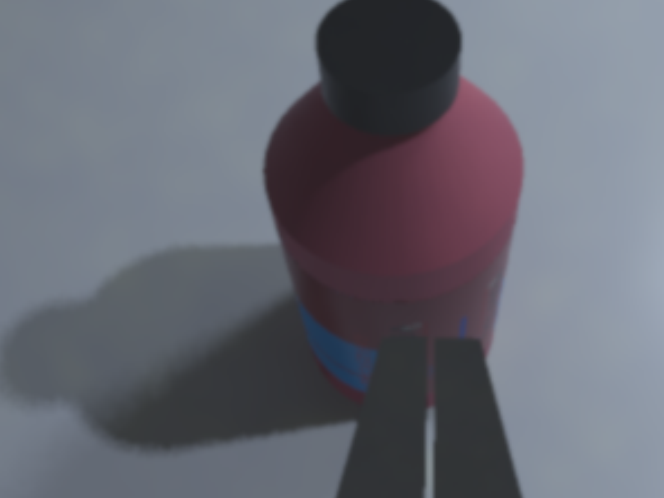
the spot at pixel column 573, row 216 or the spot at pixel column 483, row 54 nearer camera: the spot at pixel column 573, row 216
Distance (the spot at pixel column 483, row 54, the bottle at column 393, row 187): 0.188 metres
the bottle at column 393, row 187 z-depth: 0.169 metres
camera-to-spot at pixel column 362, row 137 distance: 0.166 metres
